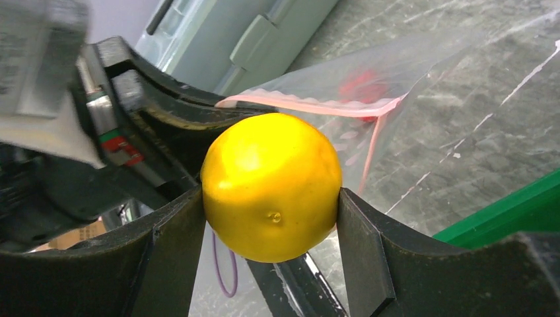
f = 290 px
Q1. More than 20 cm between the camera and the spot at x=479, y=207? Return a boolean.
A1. true

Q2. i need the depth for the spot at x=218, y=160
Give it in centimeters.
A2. It's about 13.5 cm away.

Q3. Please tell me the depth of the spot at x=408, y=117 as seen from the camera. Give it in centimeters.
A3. Depth: 40.9 cm.

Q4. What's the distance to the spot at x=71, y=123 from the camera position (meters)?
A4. It's about 0.103 m away.

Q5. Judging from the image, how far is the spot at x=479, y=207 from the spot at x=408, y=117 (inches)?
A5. I'd say 5.8 in.

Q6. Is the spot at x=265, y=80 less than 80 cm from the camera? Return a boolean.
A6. true

